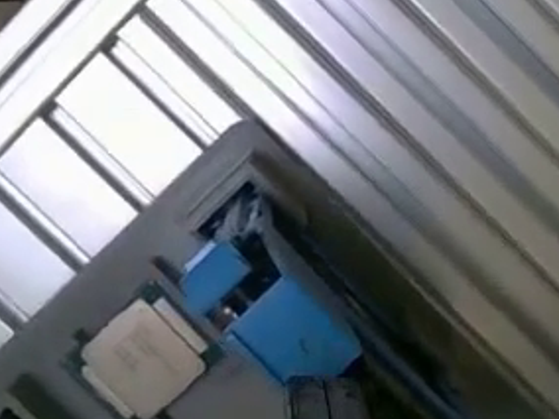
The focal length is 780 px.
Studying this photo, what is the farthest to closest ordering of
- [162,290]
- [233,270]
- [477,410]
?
[477,410], [162,290], [233,270]

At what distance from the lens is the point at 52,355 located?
0.337 m

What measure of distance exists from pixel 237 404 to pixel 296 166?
0.107 metres

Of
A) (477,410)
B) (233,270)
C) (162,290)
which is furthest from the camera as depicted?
(477,410)

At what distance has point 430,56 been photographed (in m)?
0.326

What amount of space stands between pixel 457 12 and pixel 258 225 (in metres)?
0.163

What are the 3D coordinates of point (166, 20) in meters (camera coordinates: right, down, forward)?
(-0.048, -0.081, 0.326)

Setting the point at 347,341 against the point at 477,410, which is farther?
the point at 477,410

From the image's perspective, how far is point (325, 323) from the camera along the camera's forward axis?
0.592ft

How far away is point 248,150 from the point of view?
0.323 m

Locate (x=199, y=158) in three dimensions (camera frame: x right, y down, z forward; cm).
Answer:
(-3.4, -2.2, 33.0)

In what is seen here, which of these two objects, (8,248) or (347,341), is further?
(8,248)

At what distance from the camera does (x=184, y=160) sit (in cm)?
33.3

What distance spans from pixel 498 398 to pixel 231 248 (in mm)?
213

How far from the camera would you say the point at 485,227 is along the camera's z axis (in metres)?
0.336

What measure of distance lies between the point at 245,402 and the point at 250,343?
0.564 feet

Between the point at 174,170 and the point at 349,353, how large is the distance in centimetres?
17.2

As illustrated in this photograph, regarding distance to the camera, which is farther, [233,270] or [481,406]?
[481,406]

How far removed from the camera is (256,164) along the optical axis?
0.302 meters

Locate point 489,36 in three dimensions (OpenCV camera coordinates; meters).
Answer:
(0.088, -0.073, 0.325)

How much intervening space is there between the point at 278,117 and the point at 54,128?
98 mm

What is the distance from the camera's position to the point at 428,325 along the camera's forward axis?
0.342 metres

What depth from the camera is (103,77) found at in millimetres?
329
